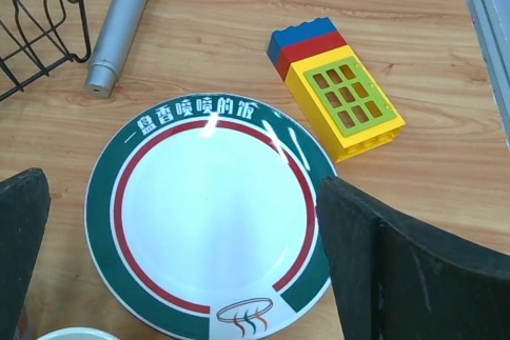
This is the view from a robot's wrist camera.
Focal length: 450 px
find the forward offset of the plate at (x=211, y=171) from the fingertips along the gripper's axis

About 5.2 inches.

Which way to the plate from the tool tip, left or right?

It's right for the plate.

